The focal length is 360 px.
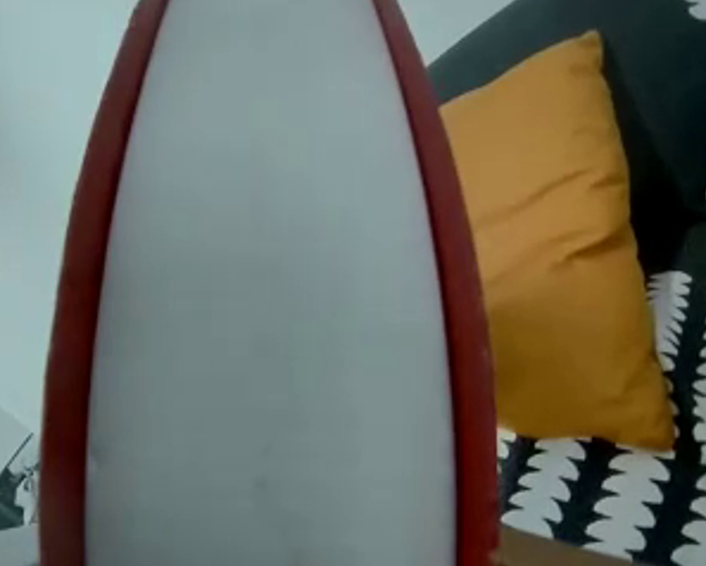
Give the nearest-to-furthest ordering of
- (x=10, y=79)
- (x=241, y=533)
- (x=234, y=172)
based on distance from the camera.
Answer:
(x=241, y=533) → (x=234, y=172) → (x=10, y=79)

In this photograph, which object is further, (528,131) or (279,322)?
(528,131)

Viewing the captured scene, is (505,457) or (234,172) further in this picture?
(505,457)

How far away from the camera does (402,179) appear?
0.074 meters

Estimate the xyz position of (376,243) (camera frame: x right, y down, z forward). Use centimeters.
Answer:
(0.4, -0.7, 6.8)

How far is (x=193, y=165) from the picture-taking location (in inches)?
2.50

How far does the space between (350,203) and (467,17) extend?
50.8cm

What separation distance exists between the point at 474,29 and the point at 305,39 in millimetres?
469

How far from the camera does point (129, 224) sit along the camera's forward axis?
0.057 metres

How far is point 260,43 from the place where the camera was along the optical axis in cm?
7.9

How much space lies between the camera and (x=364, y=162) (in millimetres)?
74

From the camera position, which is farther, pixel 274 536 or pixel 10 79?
pixel 10 79

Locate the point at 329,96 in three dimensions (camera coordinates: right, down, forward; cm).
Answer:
(-0.4, -4.2, 7.8)

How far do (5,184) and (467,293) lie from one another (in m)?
2.436

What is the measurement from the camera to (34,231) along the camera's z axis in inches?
58.81

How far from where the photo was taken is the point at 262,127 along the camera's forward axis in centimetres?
7.1

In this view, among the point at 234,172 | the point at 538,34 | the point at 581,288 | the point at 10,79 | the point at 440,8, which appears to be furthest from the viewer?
the point at 10,79

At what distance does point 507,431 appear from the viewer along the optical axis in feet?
1.006

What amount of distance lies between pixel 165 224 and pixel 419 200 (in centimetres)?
4.9

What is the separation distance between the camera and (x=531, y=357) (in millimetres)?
259

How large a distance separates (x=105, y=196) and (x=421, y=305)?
0.063 metres

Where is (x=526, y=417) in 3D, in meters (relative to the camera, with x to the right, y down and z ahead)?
(0.138, 0.101, 0.264)

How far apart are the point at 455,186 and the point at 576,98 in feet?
1.068
